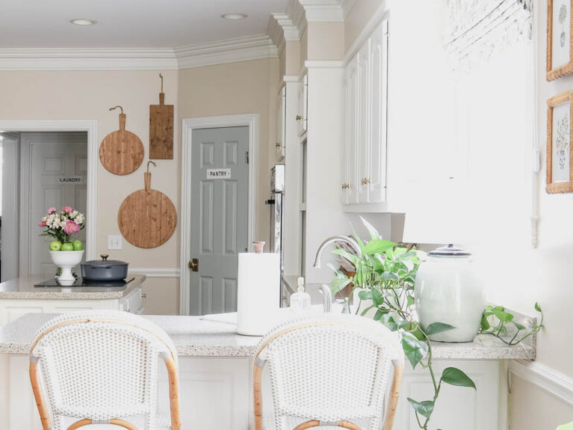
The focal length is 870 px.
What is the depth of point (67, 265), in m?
5.281
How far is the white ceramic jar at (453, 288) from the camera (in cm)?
280.7
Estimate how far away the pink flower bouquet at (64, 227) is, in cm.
541.8
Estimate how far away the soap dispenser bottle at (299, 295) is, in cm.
291.6
